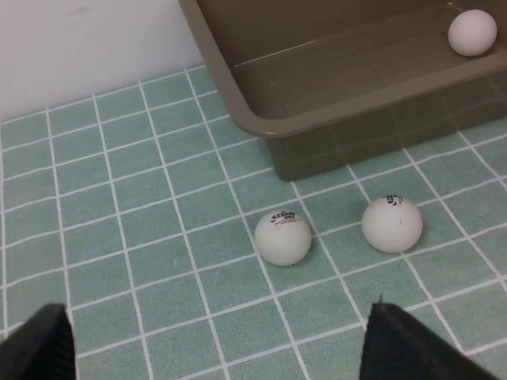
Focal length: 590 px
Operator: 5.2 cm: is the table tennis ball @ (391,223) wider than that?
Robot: no
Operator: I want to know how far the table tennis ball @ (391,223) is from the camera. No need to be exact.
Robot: 40 cm
